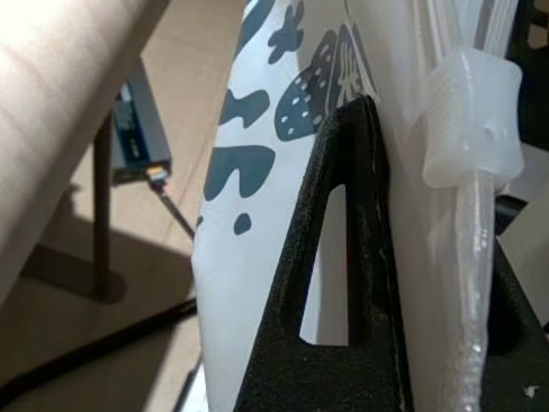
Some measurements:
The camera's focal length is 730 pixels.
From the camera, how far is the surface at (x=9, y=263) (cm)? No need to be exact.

The surface at (x=9, y=263) sits about 28 cm away.

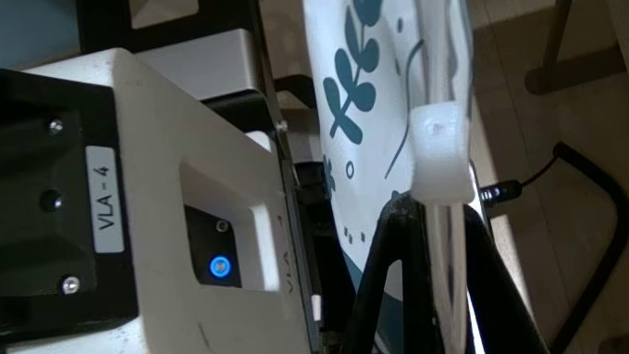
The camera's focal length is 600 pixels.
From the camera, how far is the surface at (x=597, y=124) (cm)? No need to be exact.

The surface at (x=597, y=124) sits about 91 cm away.

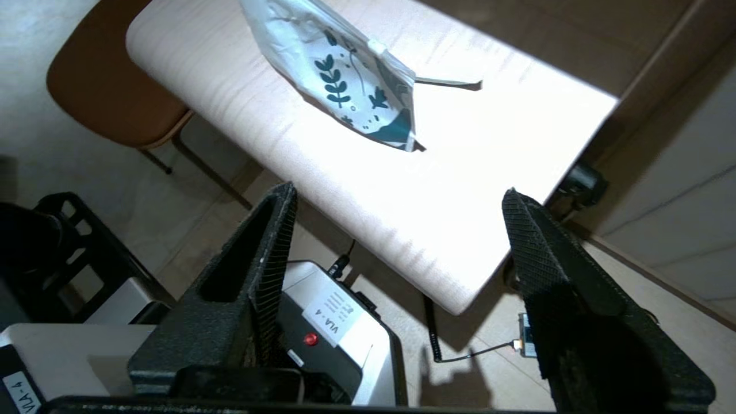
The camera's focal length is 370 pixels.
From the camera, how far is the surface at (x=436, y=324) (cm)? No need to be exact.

The surface at (x=436, y=324) sits about 92 cm away.

